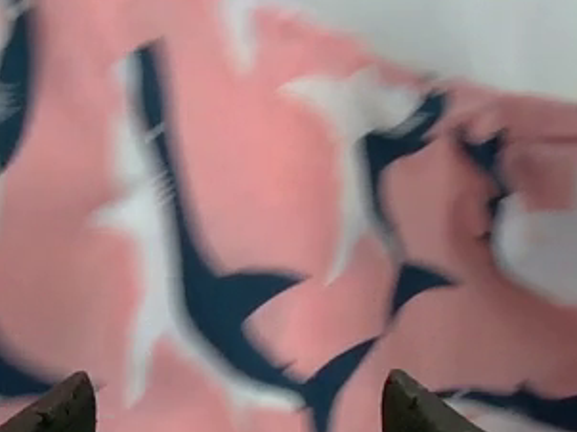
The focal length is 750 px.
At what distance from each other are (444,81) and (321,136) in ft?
0.306

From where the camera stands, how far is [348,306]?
31.6cm

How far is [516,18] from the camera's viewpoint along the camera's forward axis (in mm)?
424

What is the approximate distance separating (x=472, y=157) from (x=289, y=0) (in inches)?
4.23

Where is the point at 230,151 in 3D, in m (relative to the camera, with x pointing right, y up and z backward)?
(-0.022, 0.023, -0.280)

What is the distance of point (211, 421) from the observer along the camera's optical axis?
26.6 centimetres

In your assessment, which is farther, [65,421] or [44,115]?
[44,115]

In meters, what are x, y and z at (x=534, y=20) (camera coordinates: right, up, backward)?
(0.135, 0.108, -0.436)

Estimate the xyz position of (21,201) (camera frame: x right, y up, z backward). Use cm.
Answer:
(-8.2, 0.5, -22.7)

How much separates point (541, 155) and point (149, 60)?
0.168 meters

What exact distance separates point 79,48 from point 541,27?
0.292 m

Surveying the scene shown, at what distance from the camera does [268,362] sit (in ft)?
0.934

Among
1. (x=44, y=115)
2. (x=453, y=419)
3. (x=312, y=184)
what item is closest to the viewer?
(x=453, y=419)

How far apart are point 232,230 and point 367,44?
11.4 cm

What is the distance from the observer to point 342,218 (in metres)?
0.318

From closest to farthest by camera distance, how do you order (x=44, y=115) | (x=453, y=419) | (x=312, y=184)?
1. (x=453, y=419)
2. (x=44, y=115)
3. (x=312, y=184)

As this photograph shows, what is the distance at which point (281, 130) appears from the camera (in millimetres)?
298

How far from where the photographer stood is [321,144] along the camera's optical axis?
0.312 m

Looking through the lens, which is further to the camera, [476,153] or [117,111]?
[476,153]

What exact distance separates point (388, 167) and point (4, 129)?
0.535 ft

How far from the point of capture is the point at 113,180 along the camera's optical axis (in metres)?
0.247

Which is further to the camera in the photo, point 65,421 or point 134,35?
point 134,35

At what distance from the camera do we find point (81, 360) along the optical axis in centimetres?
23.1
